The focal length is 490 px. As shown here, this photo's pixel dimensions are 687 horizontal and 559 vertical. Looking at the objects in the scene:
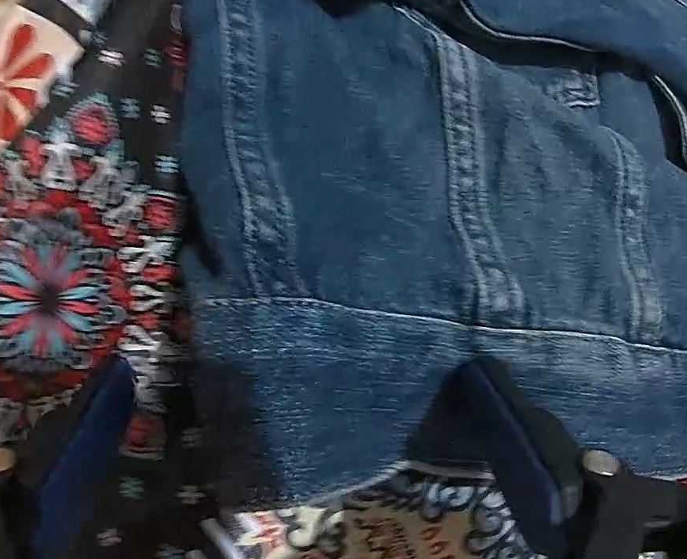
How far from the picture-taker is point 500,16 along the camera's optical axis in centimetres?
17.7

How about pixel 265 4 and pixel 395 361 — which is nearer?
pixel 395 361

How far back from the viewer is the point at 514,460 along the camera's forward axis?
0.297ft

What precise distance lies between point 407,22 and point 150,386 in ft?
0.494

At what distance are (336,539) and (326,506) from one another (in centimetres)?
1.1

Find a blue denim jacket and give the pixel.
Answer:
[455, 167]

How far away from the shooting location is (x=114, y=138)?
0.383ft

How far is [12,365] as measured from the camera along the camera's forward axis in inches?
3.70

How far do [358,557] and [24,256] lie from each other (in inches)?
4.75

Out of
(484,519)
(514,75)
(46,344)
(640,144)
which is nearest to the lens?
(46,344)

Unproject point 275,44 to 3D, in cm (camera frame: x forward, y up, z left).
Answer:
(14.4, 7.6, 2.1)

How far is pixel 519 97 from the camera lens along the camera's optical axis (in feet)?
0.521

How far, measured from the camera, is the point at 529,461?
0.084m

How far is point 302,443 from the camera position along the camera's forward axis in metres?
0.110

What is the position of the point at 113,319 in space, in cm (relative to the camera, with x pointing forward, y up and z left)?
(11.4, -1.1, 5.8)

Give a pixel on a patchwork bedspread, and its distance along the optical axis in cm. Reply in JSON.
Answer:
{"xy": [43, 278], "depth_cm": 10.2}

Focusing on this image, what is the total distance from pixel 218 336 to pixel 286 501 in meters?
0.044

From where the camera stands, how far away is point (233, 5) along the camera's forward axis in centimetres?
14.2
